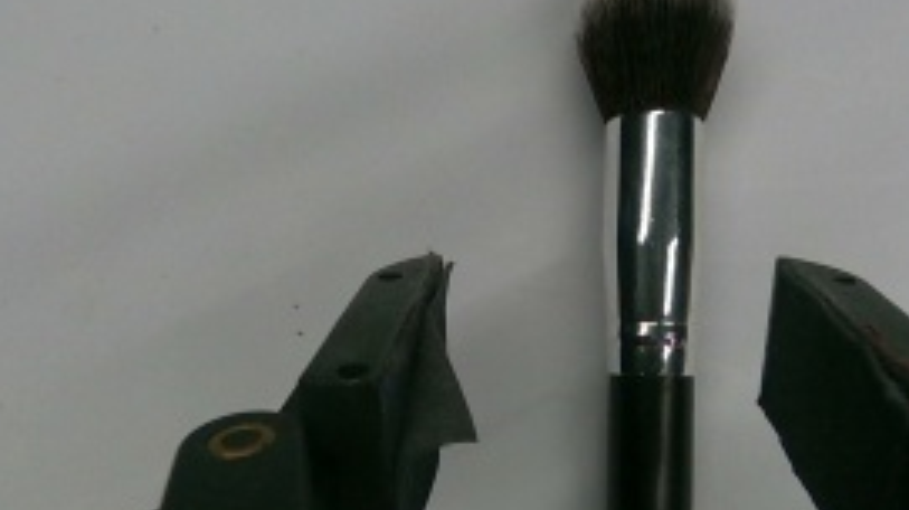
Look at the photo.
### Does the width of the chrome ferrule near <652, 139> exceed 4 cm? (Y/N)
N.

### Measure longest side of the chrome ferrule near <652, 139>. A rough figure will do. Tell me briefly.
Somewhere around 5 cm.

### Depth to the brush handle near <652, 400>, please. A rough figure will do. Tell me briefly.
Roughly 14 cm.

